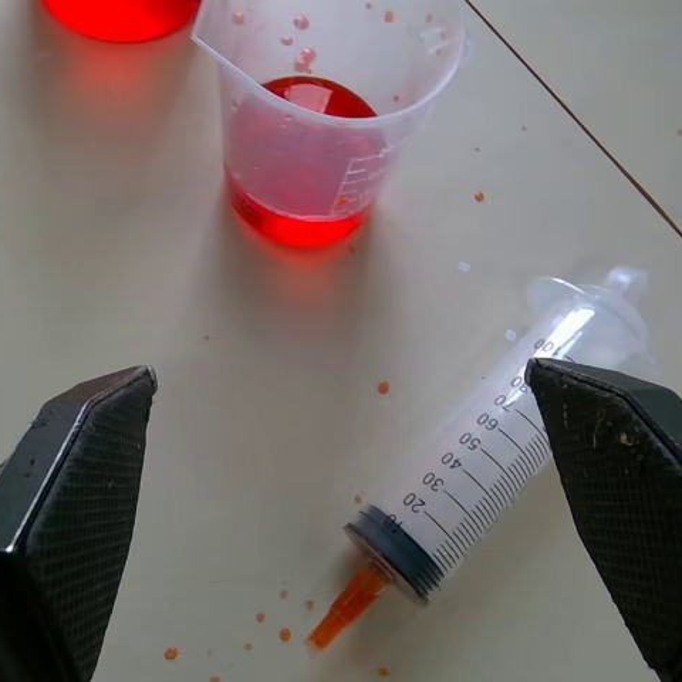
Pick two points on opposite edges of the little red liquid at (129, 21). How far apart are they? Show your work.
Physical size: about 5.9 cm
Edges: (60, 21), (191, 21)
Apparent size = 191 - 60 = 131 px
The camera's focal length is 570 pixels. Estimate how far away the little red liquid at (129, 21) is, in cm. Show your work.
Depth = focal length * physical size / apparent size = 570 * 5.9 / 131 = 25.7 cm
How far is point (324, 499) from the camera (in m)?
0.214
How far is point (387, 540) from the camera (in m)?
0.183
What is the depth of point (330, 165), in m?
0.188
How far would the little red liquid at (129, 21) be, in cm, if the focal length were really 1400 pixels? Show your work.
Depth = focal length * physical size / apparent size = 1400 * 5.9 / 131 = 63.1 cm
